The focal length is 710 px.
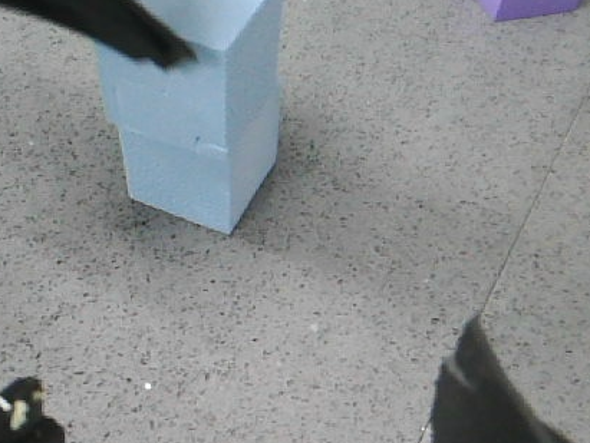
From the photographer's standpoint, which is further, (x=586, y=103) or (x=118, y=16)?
(x=586, y=103)

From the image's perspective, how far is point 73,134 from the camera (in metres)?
0.40

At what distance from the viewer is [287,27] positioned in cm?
47.4

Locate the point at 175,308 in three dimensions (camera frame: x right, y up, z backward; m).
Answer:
(-0.056, -0.041, -0.326)

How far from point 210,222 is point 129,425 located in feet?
0.36

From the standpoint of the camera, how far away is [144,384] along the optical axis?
301 mm

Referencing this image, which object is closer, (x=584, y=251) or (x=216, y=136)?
(x=216, y=136)

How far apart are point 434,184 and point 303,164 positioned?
0.07 m

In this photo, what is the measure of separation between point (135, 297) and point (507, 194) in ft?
0.67

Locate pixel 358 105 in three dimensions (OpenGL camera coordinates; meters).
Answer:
(0.037, 0.069, -0.428)

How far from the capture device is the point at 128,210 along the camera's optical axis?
363 millimetres

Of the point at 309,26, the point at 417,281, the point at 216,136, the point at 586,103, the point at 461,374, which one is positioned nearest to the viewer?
the point at 461,374

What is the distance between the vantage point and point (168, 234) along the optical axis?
355 mm

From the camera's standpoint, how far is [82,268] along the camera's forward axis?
1.105ft

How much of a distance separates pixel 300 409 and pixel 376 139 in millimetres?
173

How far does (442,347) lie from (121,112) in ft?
0.59

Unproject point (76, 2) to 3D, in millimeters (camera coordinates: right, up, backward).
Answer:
(-75, 76, -241)

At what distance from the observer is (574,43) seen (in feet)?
1.58

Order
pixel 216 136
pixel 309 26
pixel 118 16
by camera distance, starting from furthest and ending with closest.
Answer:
pixel 309 26 → pixel 216 136 → pixel 118 16

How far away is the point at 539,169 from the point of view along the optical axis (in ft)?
1.32

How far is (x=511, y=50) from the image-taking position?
1.548 feet

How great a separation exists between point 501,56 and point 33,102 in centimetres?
29.3

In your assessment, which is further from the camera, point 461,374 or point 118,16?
point 118,16
